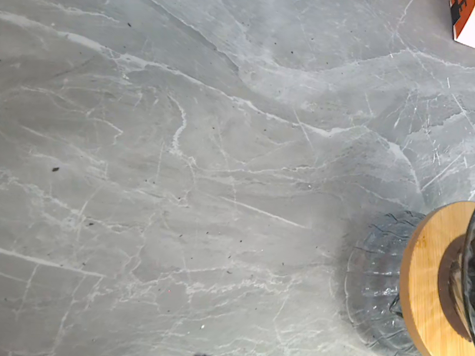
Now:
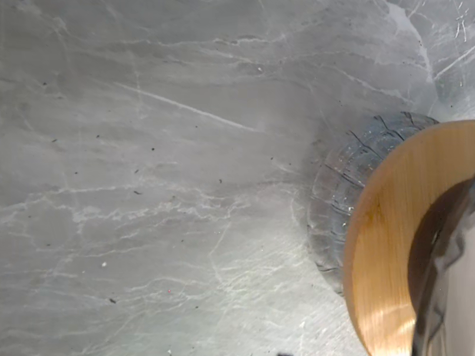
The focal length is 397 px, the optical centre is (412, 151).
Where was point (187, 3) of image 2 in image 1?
[267, 146]
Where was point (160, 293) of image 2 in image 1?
[238, 350]
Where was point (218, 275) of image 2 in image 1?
[279, 336]
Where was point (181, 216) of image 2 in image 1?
[256, 290]
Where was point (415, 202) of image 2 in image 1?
[431, 245]
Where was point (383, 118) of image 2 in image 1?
[392, 215]
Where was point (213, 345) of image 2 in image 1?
out of view
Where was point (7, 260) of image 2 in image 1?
[140, 322]
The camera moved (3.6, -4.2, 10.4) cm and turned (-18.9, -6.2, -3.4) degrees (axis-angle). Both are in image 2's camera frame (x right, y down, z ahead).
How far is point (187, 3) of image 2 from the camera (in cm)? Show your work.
In image 1: (267, 146)
Lens distortion: small, but non-square pixels can throw off triangulation
Depth by eye ≈ 20.0 cm
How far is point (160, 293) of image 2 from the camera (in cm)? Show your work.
In image 1: (238, 350)
Lens distortion: small, but non-square pixels can throw off triangulation
Depth by eye ≈ 19.9 cm
